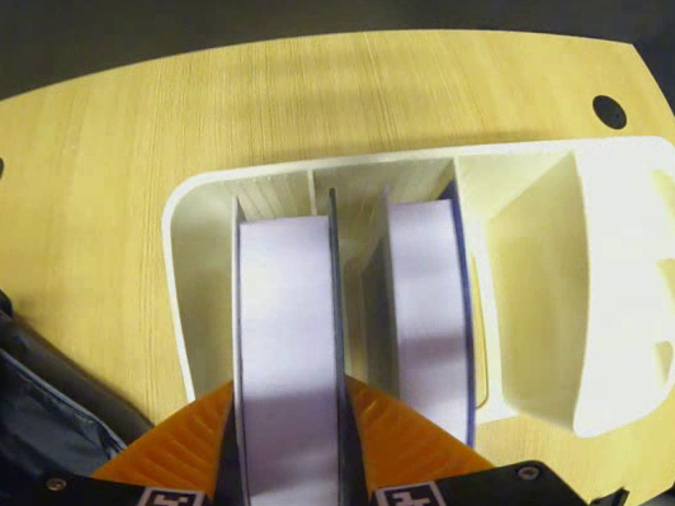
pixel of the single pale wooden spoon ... Not found
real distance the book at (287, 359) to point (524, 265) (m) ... 0.251
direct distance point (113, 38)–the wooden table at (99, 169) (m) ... 0.192
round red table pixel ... Round red table not visible
